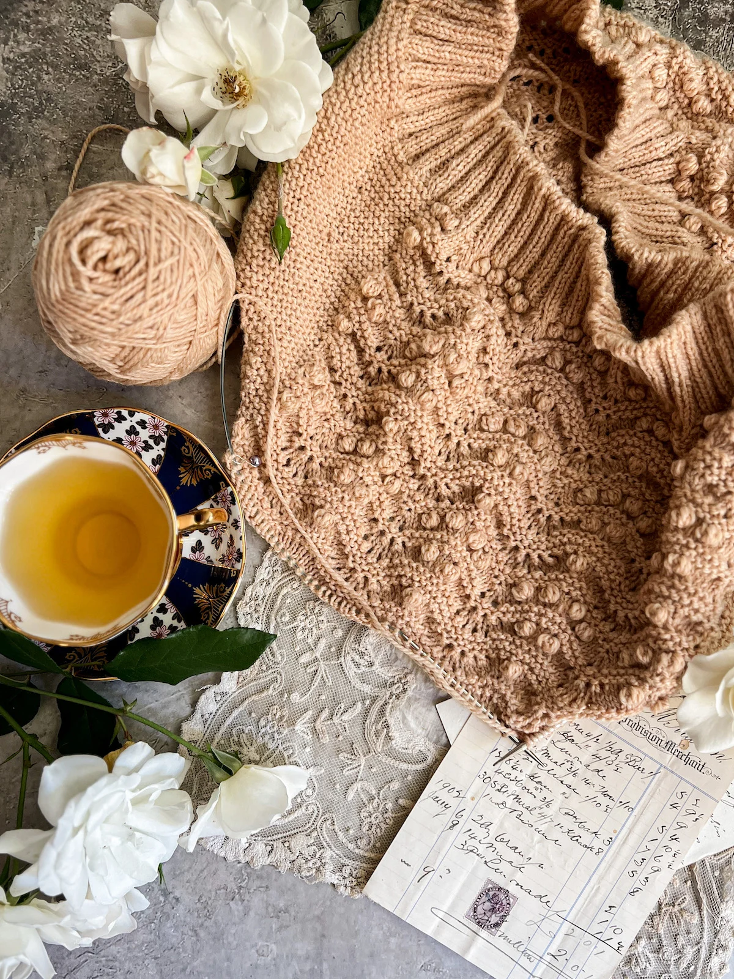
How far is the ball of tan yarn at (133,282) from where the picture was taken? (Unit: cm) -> approximately 40.4cm
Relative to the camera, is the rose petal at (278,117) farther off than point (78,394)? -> no
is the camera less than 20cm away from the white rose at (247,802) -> no
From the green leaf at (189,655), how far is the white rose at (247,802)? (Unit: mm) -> approximately 77mm
